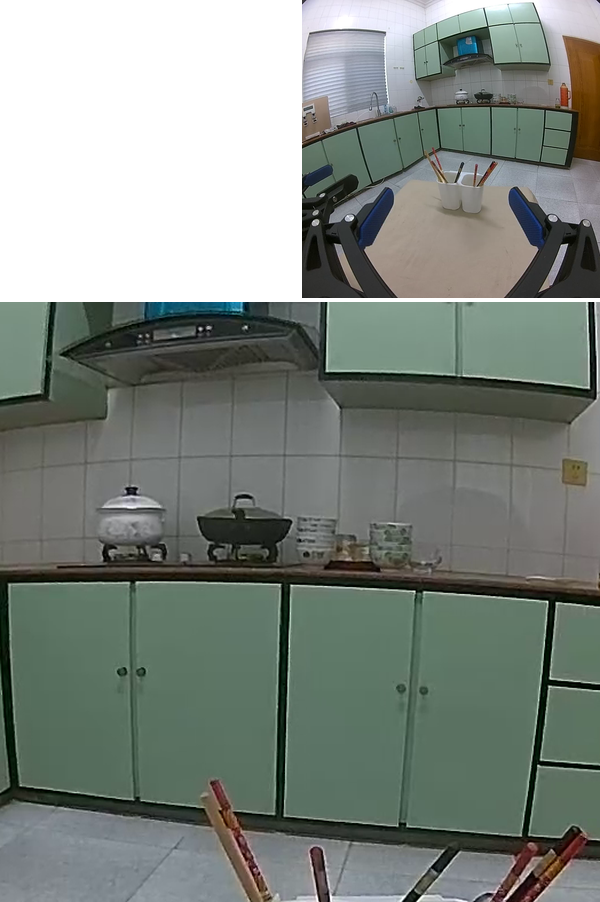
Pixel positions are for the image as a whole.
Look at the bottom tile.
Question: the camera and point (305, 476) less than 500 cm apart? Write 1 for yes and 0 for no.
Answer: 1

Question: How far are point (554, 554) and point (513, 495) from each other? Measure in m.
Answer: approximately 0.248 m

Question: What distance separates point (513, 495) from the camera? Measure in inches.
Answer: approximately 91.9 in

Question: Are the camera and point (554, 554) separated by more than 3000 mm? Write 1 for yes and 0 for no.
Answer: 0

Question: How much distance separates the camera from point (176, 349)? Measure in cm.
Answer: approximately 213.3 cm

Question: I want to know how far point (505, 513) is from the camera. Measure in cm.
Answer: approximately 234.3 cm

